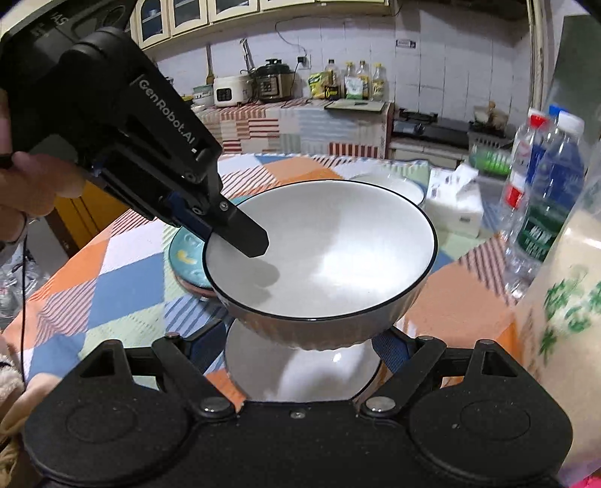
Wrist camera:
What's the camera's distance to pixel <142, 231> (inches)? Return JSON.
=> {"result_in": 18.7}
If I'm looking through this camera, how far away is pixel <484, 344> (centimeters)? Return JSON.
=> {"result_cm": 7.9}
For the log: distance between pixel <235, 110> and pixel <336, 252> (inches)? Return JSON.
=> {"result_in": 61.8}
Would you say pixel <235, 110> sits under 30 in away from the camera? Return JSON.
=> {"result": false}
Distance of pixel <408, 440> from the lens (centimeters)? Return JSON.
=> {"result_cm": 4.5}
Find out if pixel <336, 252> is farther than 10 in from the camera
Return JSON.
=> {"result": false}
